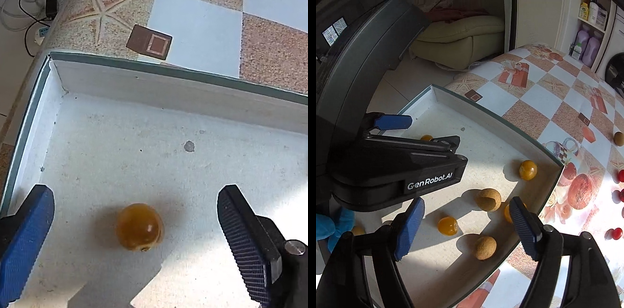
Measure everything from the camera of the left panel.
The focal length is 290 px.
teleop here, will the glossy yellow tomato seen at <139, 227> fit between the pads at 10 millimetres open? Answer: No.
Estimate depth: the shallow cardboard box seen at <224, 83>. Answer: About 127 millimetres.
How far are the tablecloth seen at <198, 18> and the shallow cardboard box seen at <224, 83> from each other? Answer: About 76 millimetres.
